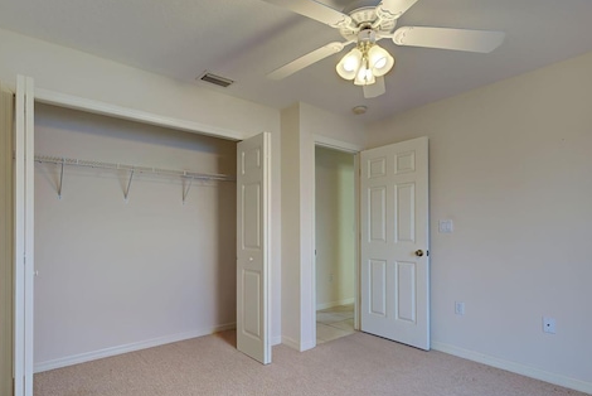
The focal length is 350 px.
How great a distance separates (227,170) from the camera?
12.8 ft

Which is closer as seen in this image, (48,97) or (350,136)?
(48,97)

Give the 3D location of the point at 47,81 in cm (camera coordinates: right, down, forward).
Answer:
(-169, -79, 225)

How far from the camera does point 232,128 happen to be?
3.28m

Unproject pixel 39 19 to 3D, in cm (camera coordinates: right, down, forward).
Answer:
(-155, -107, 202)

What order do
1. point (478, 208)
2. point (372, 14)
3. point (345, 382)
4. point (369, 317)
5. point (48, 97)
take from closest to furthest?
point (372, 14) → point (48, 97) → point (345, 382) → point (478, 208) → point (369, 317)

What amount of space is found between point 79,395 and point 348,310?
11.5 ft

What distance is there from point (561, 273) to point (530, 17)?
1.83 meters

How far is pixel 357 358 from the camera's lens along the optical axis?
3118 millimetres

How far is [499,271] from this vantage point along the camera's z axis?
3.11 m

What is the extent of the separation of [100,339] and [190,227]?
1.33 meters

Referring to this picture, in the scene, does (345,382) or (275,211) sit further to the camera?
(275,211)

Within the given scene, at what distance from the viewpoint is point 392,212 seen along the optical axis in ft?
12.3

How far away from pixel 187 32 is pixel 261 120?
4.50 feet

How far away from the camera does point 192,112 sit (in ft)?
9.89

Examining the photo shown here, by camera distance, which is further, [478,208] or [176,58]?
[478,208]

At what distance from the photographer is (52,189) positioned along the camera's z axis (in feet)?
8.97

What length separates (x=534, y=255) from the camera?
2935 millimetres

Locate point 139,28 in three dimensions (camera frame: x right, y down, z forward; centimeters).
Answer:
(-100, -107, 217)

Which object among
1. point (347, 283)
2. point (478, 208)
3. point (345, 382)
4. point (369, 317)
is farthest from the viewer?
point (347, 283)

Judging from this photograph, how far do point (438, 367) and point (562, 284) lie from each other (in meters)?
1.13

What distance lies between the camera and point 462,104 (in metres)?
3.42

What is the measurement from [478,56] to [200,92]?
7.16ft
